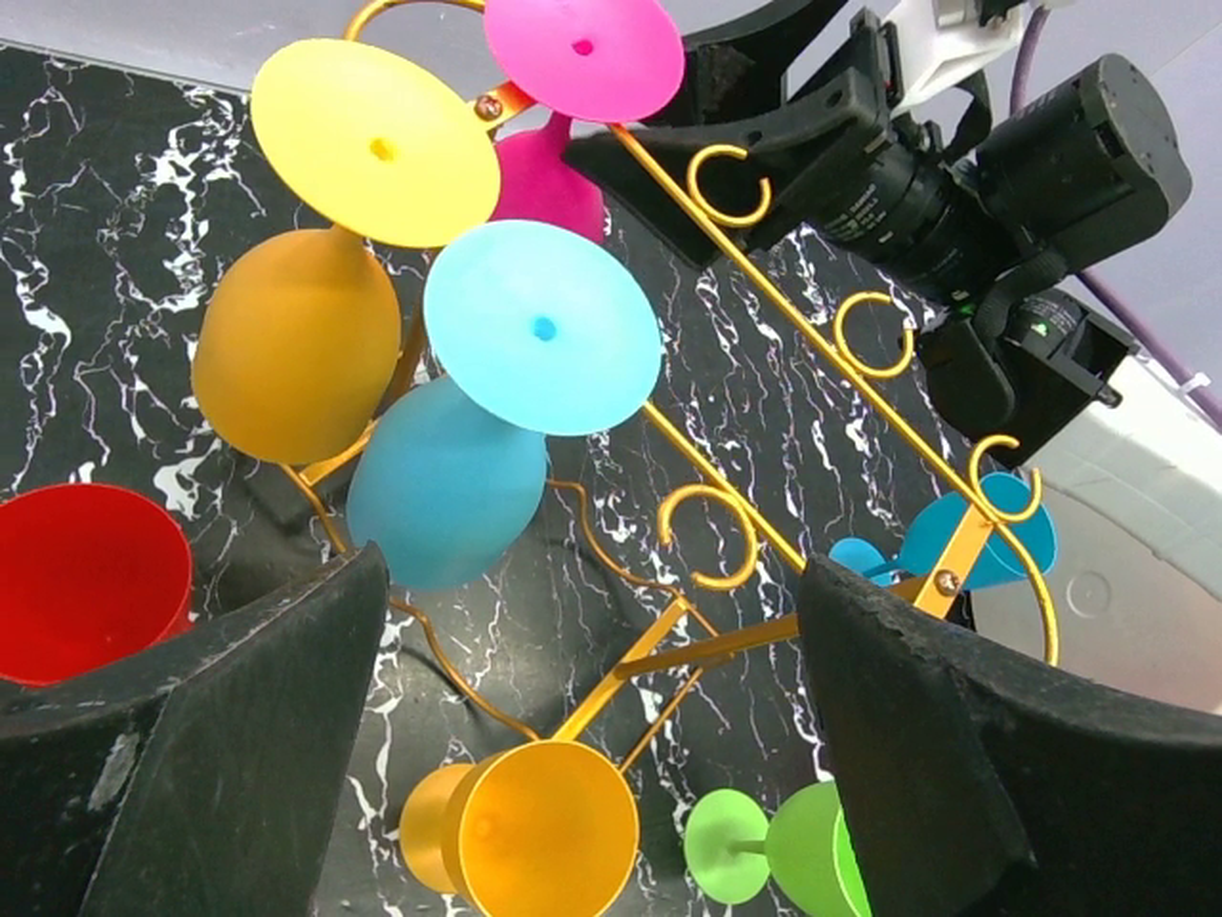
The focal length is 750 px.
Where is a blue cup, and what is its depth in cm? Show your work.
Pixel: (447, 482)
Edge pixels: (366, 445), (515, 538)
Span in pixels = sqrt((515 - 366)**2 + (538 - 445)**2) = 176 px
Actual span ~ 7.2 cm
Depth = focal length * actual span / span in pixels = 750 * 7.2 / 176 = 30.7 cm
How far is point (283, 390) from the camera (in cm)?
29.6
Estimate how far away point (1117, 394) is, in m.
0.32
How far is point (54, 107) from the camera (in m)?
0.54
